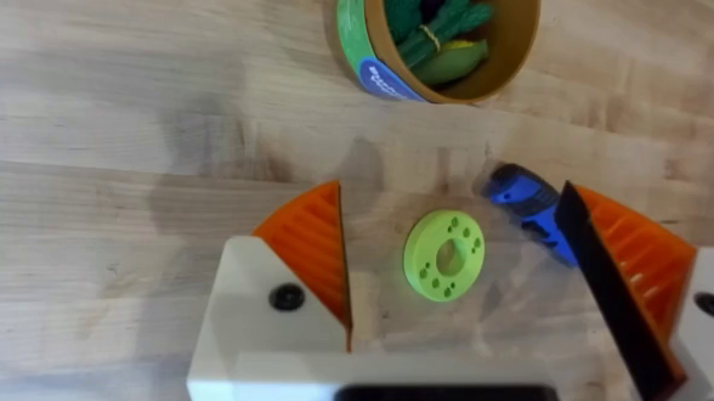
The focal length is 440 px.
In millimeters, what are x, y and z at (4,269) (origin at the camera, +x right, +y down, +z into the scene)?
(-227, 44, 278)

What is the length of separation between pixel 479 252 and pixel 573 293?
18.8 centimetres

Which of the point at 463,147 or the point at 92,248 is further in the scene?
the point at 463,147

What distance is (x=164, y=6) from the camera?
12.09 inches

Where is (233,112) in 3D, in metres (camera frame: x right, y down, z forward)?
(-0.094, -0.067, 0.336)

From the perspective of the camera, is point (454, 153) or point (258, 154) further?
point (454, 153)

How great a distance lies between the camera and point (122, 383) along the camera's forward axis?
31.8 cm

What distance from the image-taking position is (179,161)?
1.054ft

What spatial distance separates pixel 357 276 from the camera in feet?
1.320

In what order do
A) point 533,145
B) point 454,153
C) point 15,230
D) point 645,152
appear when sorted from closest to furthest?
point 15,230, point 454,153, point 533,145, point 645,152

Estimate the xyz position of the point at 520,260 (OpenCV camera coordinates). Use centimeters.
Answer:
(18.1, 6.7, 49.7)

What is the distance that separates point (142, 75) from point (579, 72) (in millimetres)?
456

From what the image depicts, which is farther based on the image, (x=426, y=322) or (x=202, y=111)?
(x=426, y=322)

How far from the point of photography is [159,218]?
31.9 centimetres

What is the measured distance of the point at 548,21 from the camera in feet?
1.573

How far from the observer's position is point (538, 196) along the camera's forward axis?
1.455 feet

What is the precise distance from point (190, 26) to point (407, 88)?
16.2 centimetres

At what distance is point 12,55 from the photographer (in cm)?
27.0

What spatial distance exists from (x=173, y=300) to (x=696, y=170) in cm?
71.0

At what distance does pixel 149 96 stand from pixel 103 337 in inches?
6.84

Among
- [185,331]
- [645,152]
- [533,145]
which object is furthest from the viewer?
[645,152]

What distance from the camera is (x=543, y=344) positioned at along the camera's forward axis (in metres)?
0.529

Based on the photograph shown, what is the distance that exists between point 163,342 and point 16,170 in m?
0.154
